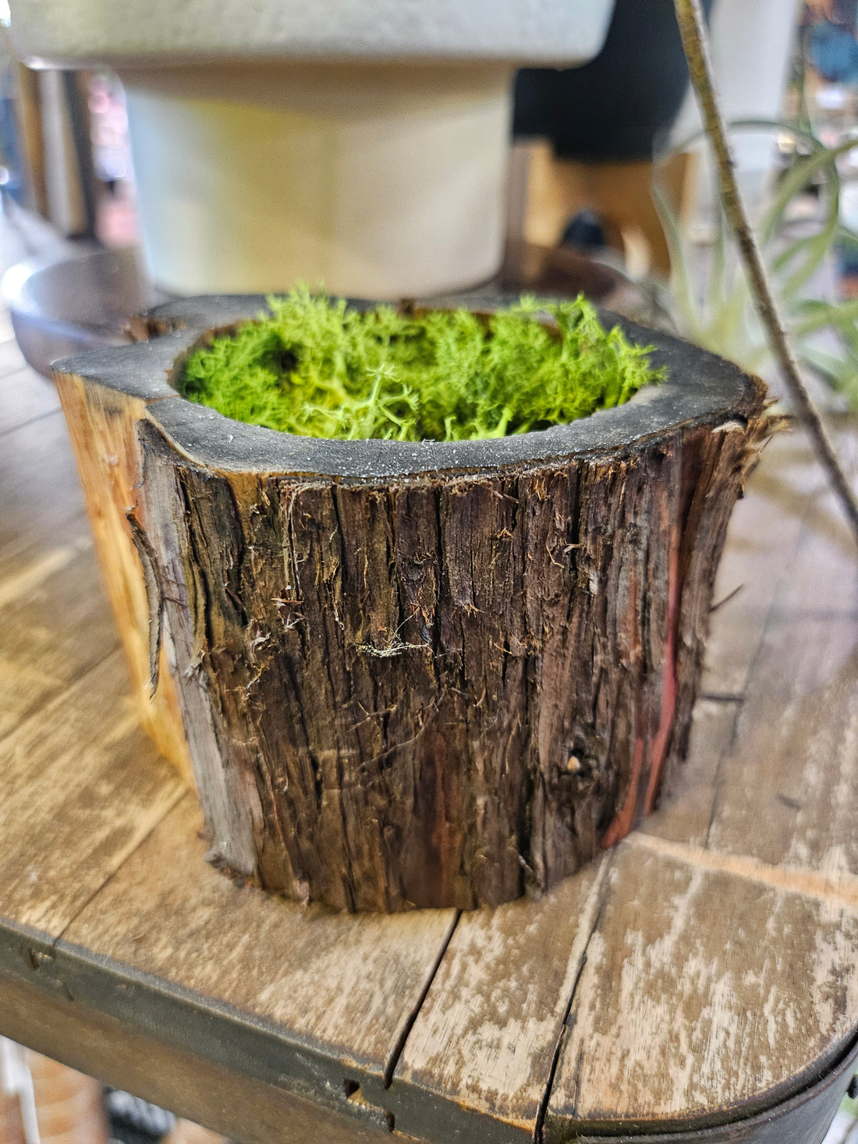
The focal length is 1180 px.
Where along the depth axis is the wooden log planter seen at x=412, y=618, counting from the camera? Report lengths in centimetres. A rough figure will do. Number only. -> 23
what's the real distance the wooden log planter seen at x=412, y=618 to the bright green moss clump seen at x=416, y=371
Report lengths in centimetres. A rough figure will do. Number only. -> 8
Distance of the dark charred rim seen at x=385, y=460 from the lens? Report lengths in centimetres. A rough figure will do. Number only. -> 22
What distance is the bright green moss clump seen at x=416, y=371 from the camera at? Report lengths in centimetres. A rough figure will do. Number only. -> 29
Which one is closer to the lens, point x=485, y=38 or point x=254, y=947, in this image? -> point x=254, y=947
